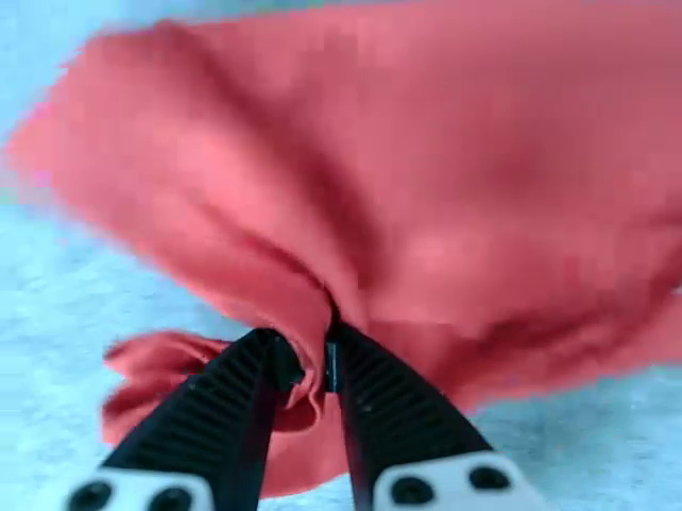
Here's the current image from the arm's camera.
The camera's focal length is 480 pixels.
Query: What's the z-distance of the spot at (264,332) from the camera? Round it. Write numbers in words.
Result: twelve centimetres
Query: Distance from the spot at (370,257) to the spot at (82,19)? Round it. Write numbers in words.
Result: ten centimetres
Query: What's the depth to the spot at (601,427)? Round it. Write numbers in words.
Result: twenty-two centimetres
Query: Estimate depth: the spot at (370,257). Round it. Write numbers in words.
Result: fourteen centimetres
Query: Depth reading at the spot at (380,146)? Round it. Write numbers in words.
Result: thirteen centimetres
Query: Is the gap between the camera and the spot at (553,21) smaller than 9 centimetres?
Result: no
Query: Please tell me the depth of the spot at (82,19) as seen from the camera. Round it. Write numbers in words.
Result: twelve centimetres
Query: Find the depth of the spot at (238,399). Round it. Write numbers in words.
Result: ten centimetres
